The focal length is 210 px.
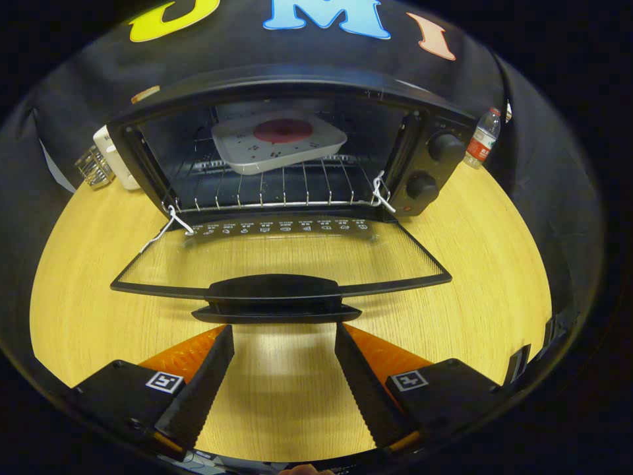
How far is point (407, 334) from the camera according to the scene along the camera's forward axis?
177 mm

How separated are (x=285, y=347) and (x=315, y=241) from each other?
14.0cm

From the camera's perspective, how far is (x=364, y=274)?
0.223 meters

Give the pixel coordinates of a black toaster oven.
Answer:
(427, 165)

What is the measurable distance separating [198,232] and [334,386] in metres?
0.250

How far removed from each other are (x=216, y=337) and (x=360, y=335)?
96mm

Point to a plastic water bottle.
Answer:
[482, 138]

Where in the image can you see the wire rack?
(269, 191)

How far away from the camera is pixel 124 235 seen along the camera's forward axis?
236 millimetres

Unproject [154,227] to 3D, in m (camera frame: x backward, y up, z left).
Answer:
(-0.250, 0.019, 0.240)

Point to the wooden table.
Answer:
(91, 311)

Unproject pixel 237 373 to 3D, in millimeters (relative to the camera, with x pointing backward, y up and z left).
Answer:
(-145, -144, 68)

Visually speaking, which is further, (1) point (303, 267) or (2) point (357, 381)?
(1) point (303, 267)

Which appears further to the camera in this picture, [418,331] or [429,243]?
[429,243]

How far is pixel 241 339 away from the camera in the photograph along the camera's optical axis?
0.170 m

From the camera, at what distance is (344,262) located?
0.232m

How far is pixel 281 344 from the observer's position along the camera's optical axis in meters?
0.170

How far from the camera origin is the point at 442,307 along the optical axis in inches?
7.64

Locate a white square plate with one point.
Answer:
(279, 142)

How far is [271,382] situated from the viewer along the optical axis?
0.142 meters

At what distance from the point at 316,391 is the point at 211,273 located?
0.593 ft

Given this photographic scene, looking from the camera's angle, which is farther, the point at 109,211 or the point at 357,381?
the point at 109,211
